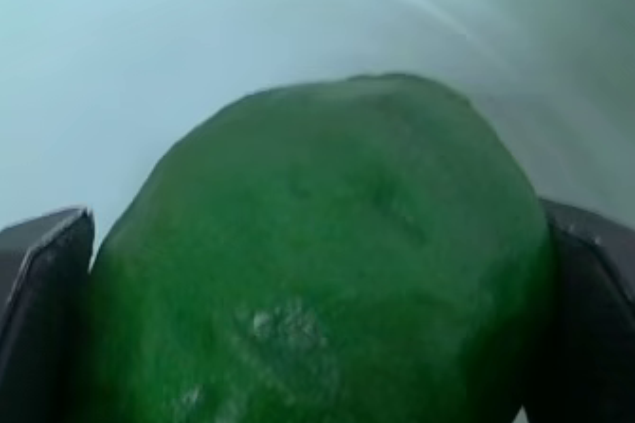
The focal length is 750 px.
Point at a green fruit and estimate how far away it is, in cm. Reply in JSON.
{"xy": [311, 346], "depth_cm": 6.6}
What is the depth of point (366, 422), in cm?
6.5
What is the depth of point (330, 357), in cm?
6.6
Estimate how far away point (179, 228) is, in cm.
7.5
